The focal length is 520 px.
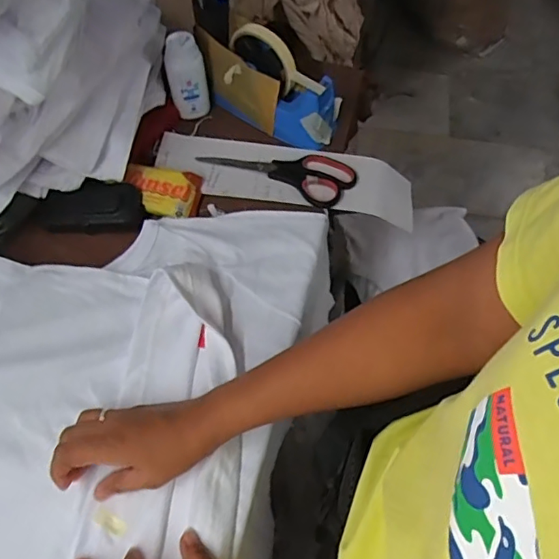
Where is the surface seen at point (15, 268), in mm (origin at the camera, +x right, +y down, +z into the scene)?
(-264, -11, 523)

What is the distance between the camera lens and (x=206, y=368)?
497 mm

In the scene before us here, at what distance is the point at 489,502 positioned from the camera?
0.674ft

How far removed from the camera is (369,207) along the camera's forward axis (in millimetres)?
597

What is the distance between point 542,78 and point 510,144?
1.007 feet

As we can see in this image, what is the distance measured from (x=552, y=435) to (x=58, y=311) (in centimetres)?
44.5

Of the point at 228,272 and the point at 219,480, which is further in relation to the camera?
the point at 228,272

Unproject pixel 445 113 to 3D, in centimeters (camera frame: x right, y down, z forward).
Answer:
(54.6, -54.6, 172.0)

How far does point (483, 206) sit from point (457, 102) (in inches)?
16.09

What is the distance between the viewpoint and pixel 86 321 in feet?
1.669

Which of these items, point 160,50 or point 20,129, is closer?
point 20,129

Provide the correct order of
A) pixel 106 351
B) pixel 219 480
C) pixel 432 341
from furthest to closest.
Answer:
pixel 106 351, pixel 219 480, pixel 432 341

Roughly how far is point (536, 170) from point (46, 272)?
1504 millimetres

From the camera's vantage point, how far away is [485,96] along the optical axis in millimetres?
1751

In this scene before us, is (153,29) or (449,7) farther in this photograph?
(449,7)

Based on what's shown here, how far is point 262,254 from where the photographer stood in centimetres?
55.8

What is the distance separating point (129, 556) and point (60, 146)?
382 mm

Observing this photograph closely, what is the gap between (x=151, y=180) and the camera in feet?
1.907

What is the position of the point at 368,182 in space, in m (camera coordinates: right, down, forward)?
(0.105, -0.114, 0.616)

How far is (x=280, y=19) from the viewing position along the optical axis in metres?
0.783

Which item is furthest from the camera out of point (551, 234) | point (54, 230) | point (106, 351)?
point (54, 230)

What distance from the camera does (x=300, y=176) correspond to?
605 mm

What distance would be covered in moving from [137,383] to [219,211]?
0.209m
